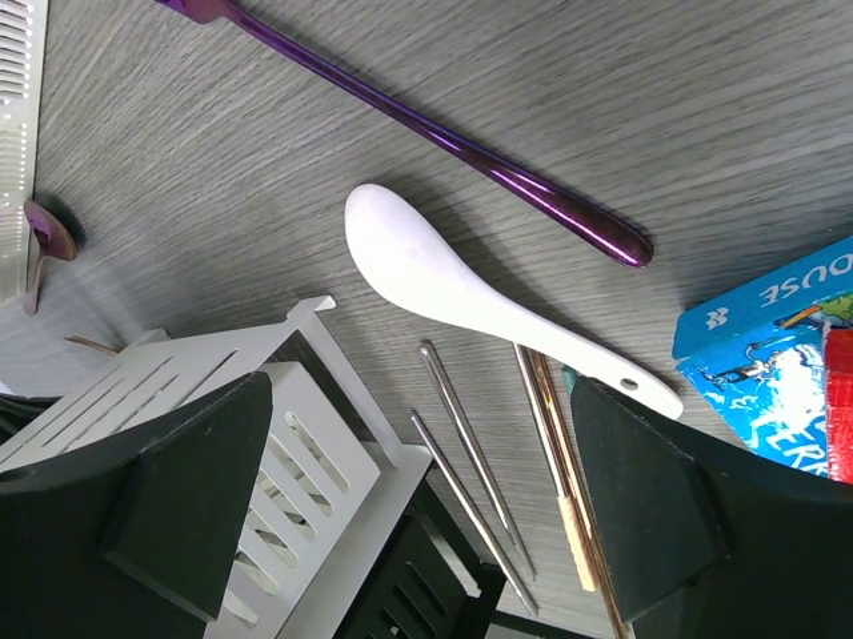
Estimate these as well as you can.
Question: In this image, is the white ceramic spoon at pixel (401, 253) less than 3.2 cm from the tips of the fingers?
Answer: No

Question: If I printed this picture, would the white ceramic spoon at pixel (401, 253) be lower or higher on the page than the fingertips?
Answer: In the picture, the white ceramic spoon at pixel (401, 253) appears higher than the fingertips.

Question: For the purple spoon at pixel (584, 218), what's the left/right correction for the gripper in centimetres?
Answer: Estimate: 4.8 cm to the right.

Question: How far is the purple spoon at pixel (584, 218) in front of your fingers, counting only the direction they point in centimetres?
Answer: 3.8 cm along the approach axis.

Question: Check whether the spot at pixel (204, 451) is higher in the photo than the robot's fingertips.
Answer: No.

